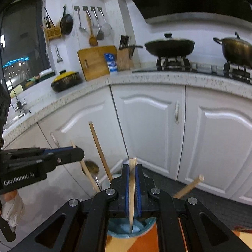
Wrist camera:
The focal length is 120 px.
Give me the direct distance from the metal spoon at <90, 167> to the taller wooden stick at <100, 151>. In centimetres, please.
I get 3 cm.
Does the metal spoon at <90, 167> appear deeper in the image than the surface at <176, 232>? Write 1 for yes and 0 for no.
1
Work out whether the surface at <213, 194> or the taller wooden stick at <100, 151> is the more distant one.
My answer is the surface at <213, 194>.
